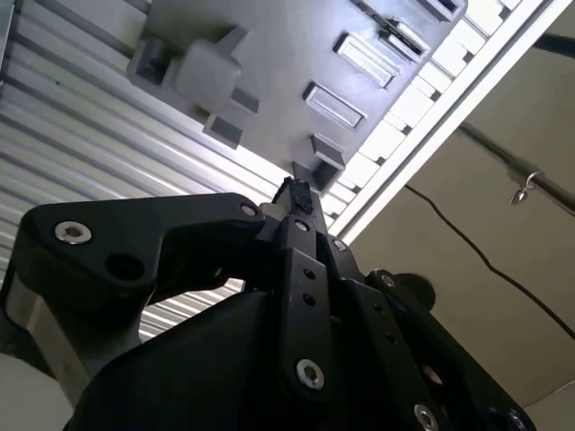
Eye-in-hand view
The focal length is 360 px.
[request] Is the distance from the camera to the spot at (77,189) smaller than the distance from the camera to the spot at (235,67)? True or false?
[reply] false
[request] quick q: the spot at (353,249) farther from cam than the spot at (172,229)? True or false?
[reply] true
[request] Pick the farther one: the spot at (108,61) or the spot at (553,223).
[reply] the spot at (553,223)
